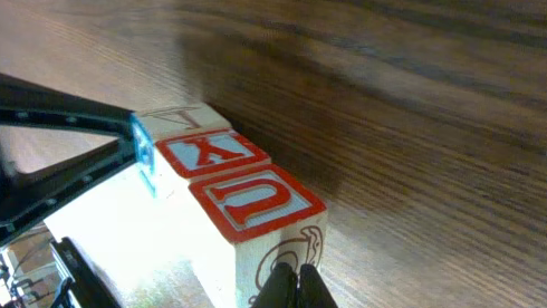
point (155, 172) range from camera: 131 mm
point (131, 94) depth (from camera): 222 mm
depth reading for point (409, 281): 107 mm
